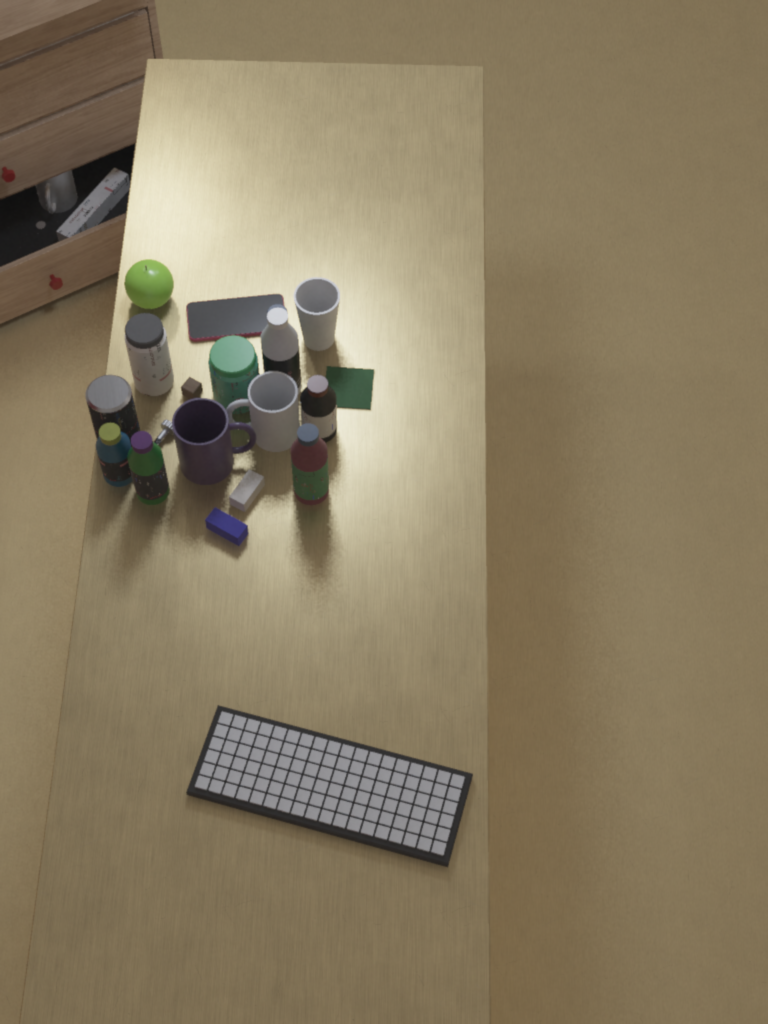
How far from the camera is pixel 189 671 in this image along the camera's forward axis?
2283mm

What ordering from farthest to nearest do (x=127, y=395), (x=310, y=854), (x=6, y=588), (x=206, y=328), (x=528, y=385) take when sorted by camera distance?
(x=528, y=385) > (x=6, y=588) > (x=206, y=328) > (x=127, y=395) > (x=310, y=854)

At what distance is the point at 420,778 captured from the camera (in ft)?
7.191

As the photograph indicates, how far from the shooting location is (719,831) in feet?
9.307

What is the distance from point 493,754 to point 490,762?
0.053 ft

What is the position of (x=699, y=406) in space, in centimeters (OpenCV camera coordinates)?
(62.5, -20.9, 327.5)

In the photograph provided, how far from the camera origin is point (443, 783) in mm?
2187

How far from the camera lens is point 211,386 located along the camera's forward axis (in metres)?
2.476

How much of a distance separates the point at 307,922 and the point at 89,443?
1.379m

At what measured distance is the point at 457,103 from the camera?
2.816m

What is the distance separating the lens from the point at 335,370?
253.4 centimetres

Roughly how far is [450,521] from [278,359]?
34.5cm

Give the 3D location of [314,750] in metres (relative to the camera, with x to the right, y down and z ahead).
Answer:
(-0.093, 0.319, 2.208)

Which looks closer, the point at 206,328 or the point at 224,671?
the point at 224,671

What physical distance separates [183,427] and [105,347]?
3.235 ft

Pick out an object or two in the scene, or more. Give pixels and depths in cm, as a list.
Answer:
- bottle (114, 455): 236.1 cm
- cup (317, 311): 255.0 cm

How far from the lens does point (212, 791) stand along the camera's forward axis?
7.149 feet

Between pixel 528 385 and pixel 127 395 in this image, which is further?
pixel 528 385
